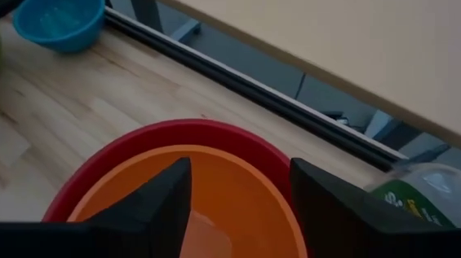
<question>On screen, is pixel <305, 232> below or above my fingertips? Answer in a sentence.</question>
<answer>In the photo, pixel <305, 232> is below the fingertips.</answer>
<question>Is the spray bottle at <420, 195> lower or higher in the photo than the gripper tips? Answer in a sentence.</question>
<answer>In the photo, the spray bottle at <420, 195> appears lower than the gripper tips.</answer>
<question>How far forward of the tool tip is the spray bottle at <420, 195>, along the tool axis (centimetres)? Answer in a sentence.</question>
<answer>Looking down the gripper's axis, the fingertips are behind the spray bottle at <420, 195> by 9.4 centimetres.</answer>
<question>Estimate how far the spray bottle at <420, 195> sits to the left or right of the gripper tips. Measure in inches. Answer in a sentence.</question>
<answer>The horizontal offset in the image from the tool tip to the spray bottle at <420, 195> is 6.5 inches right.</answer>
